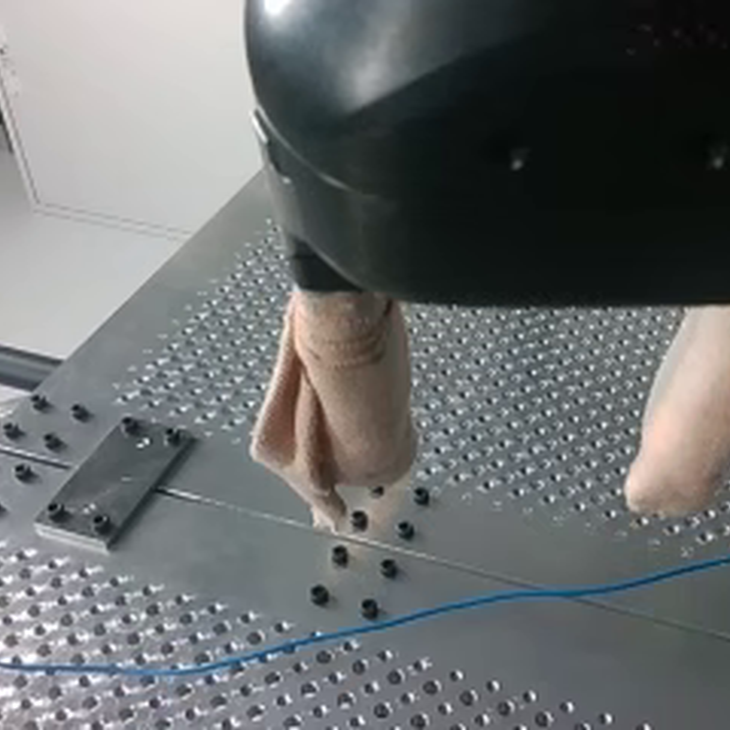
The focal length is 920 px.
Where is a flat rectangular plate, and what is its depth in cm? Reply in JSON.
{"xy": [107, 482], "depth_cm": 57.5}
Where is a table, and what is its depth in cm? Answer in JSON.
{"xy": [558, 378], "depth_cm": 68.7}
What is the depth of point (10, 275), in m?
1.839
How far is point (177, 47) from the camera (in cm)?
169.1
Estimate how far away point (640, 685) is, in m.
0.495
